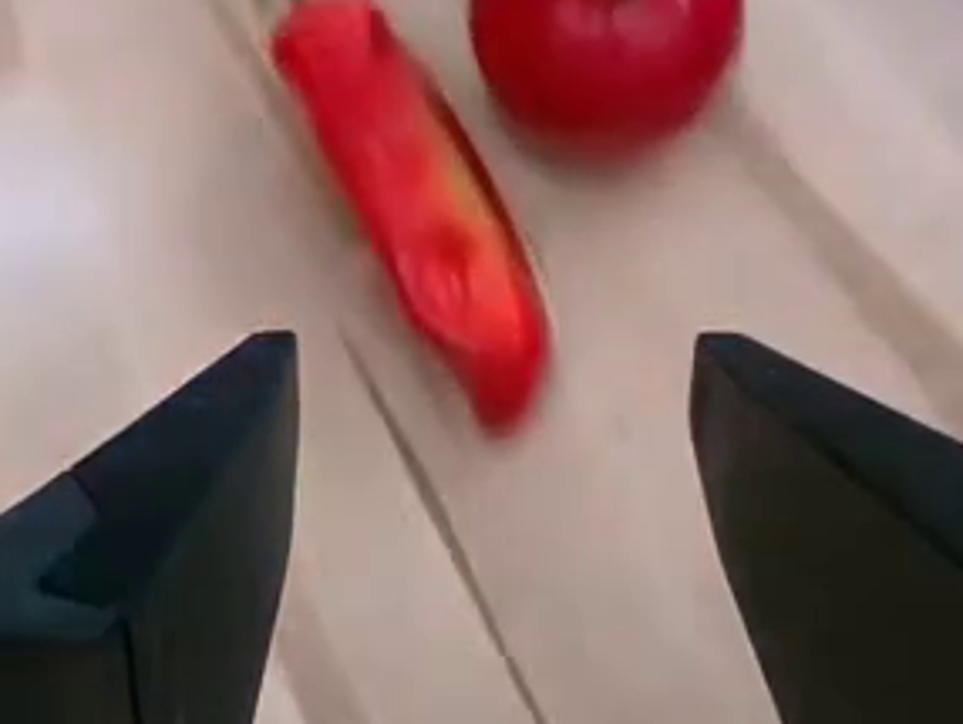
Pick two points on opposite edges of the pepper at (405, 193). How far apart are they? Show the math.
Actual size ≈ 3.4 cm
Edge pixels: (356, 220), (477, 154)
Size in the image = sqrt((477 - 356)^2 + (220 - 154)^2) = 138 px
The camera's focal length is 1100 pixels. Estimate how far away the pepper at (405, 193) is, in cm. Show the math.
Depth = focal length * actual size / size in the image = 1100 * 3.4 / 138 = 27.1 cm
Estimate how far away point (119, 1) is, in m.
0.335
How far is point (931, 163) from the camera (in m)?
0.300
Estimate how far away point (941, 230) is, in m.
0.288
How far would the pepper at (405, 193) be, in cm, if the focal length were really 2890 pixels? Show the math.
Depth = focal length * actual size / size in the image = 2890 * 3.4 / 138 = 71.2 cm
